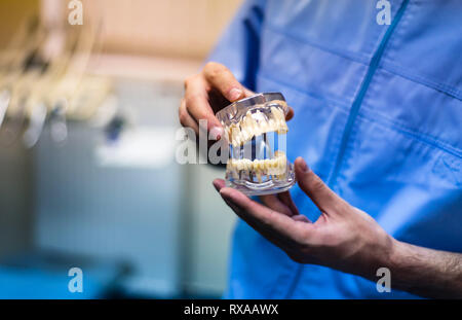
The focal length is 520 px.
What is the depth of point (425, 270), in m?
0.47
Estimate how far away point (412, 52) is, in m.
0.51
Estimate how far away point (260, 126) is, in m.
0.47
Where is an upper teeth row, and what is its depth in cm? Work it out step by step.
Position in the image: (256, 126)
Opposite edges: (226, 135), (284, 116)
Size in the image = √((284 - 226)² + (135 - 116)²) = 61 px
Actual size ≈ 5.6 cm
Distance from the camera = focal length · actual size / size in the image = 520 · 5.6 / 61 = 47.7 cm
